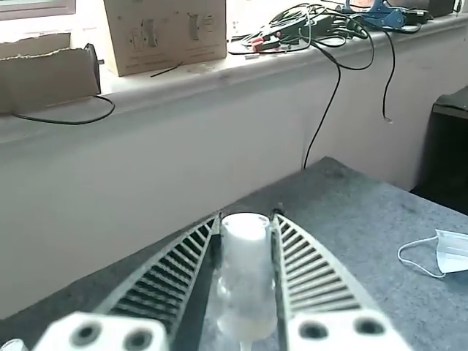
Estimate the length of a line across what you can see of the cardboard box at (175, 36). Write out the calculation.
Actual size ~ 17.8 cm
Edge pixels: (103, 38), (225, 36)
Size in pixels = sqrt((225 - 103)**2 + (38 - 36)**2) = 122 px
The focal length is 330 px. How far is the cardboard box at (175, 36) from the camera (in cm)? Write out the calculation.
Distance from the camera = focal length * actual size / size in pixels = 330 * 17.8 / 122 = 48.1 cm
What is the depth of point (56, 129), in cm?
39.2
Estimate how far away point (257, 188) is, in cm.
67.1
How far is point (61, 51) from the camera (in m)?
0.313
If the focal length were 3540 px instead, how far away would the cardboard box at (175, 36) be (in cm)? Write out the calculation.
Distance from the camera = focal length * actual size / size in pixels = 3540 * 17.8 / 122 = 516.5 cm
